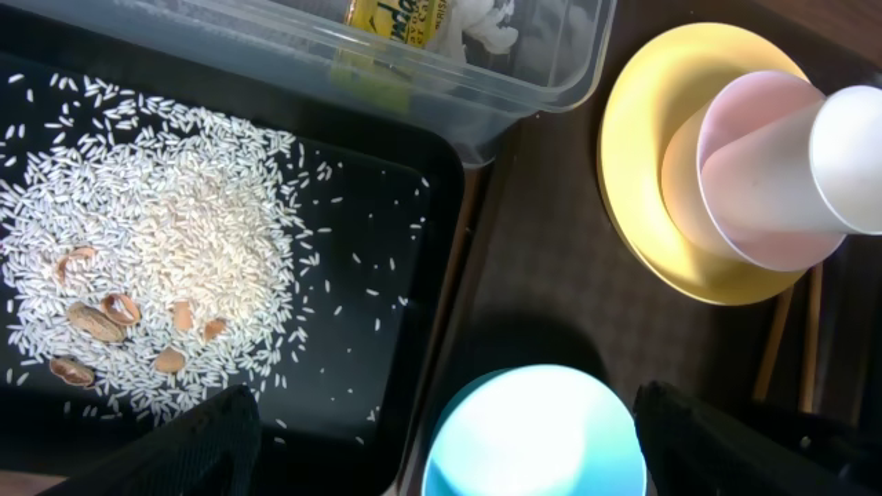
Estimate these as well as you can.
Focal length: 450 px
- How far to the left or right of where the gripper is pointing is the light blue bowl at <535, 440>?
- 54 millimeters right.
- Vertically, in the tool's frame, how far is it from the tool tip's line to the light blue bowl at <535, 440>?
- 146 millimeters down.
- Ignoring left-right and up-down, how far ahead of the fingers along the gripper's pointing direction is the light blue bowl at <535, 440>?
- About 117 millimeters.
